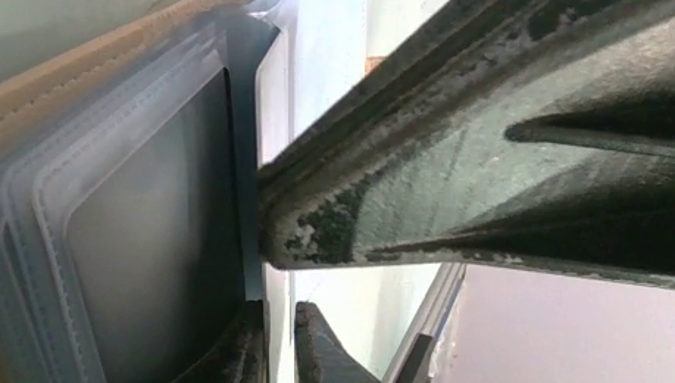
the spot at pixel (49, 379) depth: 3.1 inches.
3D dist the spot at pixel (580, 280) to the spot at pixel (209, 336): 23.5 inches.
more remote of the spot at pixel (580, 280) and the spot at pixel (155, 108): The spot at pixel (580, 280).
